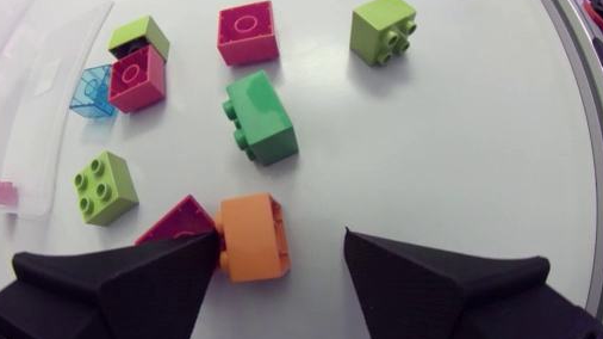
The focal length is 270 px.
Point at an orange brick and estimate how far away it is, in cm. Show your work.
Location: (258, 238)
Edge pixels: (246, 196), (257, 281)
Span in the image = sqrt((257 - 246)^2 + (281 - 196)^2) = 86 px
Real span: about 3.0 cm
Depth = focal length * real span / span in the image = 270 * 3.0 / 86 = 9.4 cm
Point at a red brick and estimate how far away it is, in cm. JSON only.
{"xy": [179, 221], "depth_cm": 11.5}
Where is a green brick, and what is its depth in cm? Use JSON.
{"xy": [261, 118], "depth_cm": 10.8}
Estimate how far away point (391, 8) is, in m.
0.12
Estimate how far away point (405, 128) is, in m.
0.13
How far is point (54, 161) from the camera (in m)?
0.16
